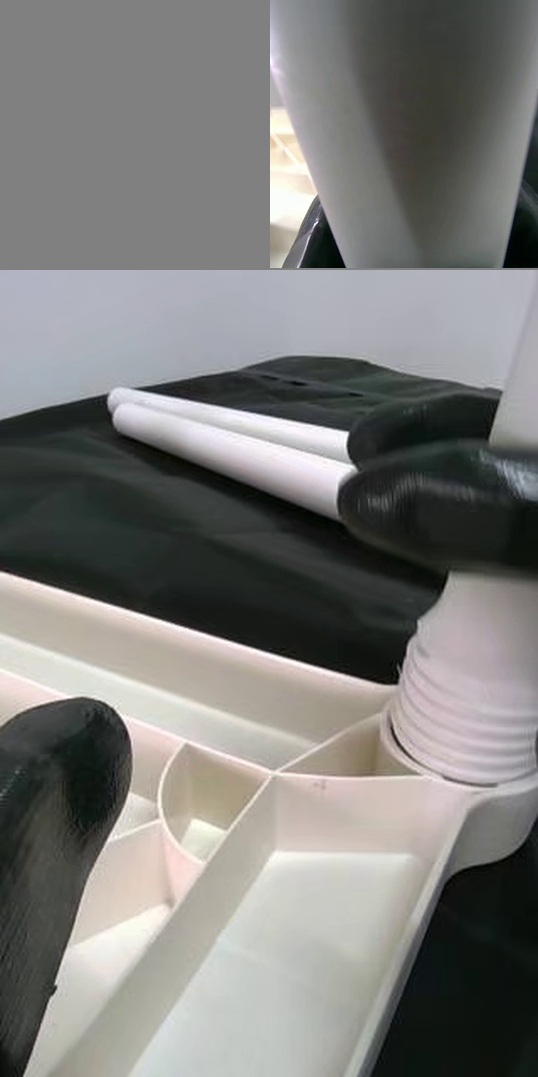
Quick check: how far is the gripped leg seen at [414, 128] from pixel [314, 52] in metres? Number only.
0.023
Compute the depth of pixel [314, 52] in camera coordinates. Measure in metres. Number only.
0.040
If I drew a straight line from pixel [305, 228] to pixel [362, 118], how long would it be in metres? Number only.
0.038
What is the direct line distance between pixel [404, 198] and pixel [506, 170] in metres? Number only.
0.024
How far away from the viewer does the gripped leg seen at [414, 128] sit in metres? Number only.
0.044
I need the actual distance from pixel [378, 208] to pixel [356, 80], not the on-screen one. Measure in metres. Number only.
0.030
